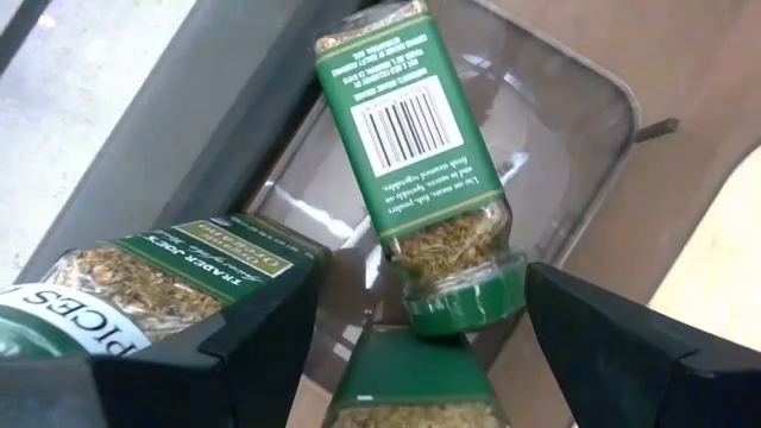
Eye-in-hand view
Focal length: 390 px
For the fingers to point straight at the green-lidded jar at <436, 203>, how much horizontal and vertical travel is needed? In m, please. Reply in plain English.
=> That's 0.006m to the right and 0.020m up.
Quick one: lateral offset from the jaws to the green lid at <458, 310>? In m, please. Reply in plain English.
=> Roughly 0.013m to the right.
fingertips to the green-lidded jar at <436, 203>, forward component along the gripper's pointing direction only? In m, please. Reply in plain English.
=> The green-lidded jar at <436, 203> is 0.014m ahead.
